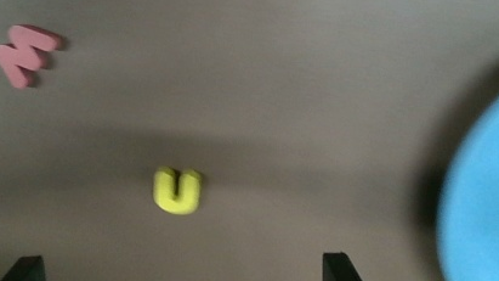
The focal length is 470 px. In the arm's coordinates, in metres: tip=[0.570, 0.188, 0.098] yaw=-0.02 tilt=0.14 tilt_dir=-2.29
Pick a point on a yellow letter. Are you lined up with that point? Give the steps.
Yellow letter: at (177, 190)
Spot straight below the gripper: (211, 155)
Offset right in the picture ~ -0.020 m
Offset up in the picture ~ -0.020 m
Picture right, in the arm's axes = (cos(yaw), sin(yaw)) = (cos(-0.02), sin(-0.02)) = (1.000, -0.020)
Picture up, in the arm's axes = (-sin(yaw), cos(yaw)) = (0.020, 1.000)
Move = offset right * picture right + offset up * picture up = -0.020 * (1.000, -0.020) + (-0.020) * (0.020, 1.000) = (-0.020, -0.020) m
Target = tip + move = (0.570, 0.188) + (-0.020, -0.020) = (0.550, 0.168) m
Length of the move = sqrt((-0.020)**2 + (-0.020)**2) = 0.028 m
Lined up (within 0.02 m)? 0.028 >= 0.02, so no
